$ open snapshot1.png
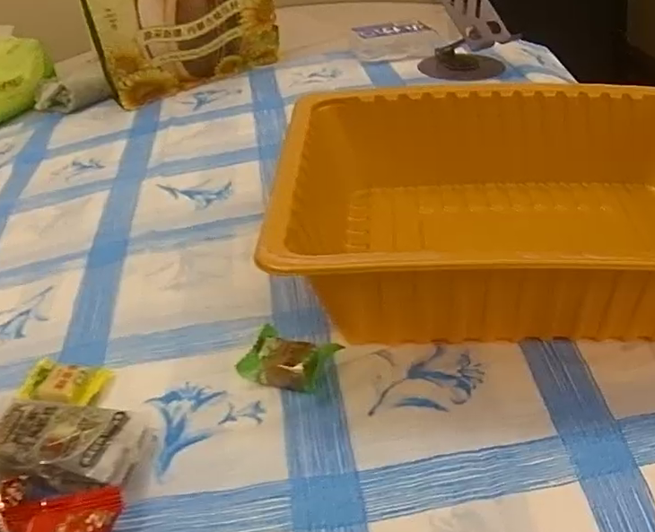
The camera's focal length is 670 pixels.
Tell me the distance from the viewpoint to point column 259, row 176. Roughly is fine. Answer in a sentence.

The estimated depth of point column 259, row 176 from the camera is 50 centimetres.

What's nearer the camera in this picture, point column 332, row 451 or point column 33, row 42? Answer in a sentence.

Of point column 332, row 451 and point column 33, row 42, the one in front from the camera's view is point column 332, row 451.

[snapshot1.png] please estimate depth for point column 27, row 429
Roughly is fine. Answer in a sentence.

The distance between the lens and point column 27, row 429 is 28 centimetres.

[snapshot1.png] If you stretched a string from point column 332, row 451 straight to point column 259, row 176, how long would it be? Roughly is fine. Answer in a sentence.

The distance from point column 332, row 451 to point column 259, row 176 is 27 centimetres.

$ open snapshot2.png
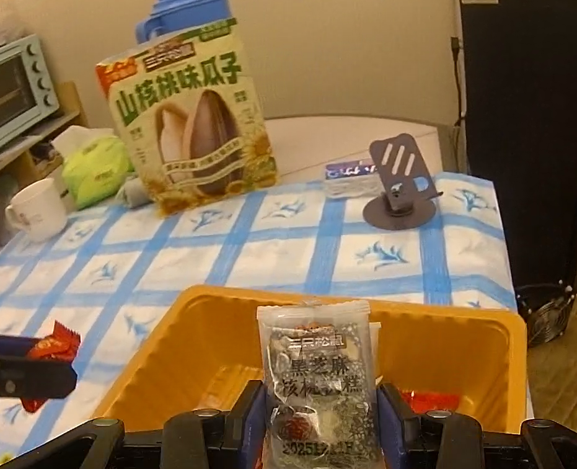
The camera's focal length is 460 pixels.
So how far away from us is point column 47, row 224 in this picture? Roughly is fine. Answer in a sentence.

The distance from the camera to point column 47, row 224 is 70 centimetres.

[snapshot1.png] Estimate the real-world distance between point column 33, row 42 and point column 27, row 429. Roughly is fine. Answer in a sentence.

As the crow flies, point column 33, row 42 to point column 27, row 429 is 64 centimetres.

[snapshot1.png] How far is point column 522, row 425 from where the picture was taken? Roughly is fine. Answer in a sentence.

Along the camera's viewing axis, point column 522, row 425 is 28 centimetres out.

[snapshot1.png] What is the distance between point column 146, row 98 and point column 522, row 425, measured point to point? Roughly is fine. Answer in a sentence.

The distance of point column 146, row 98 from point column 522, row 425 is about 55 centimetres.

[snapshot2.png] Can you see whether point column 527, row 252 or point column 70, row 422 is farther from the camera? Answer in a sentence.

Comparing point column 527, row 252 with point column 70, row 422, the object at greater depth is point column 527, row 252.

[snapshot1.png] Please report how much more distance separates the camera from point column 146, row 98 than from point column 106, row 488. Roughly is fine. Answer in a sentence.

Point column 146, row 98 is farther from the camera than point column 106, row 488 by 44 centimetres.

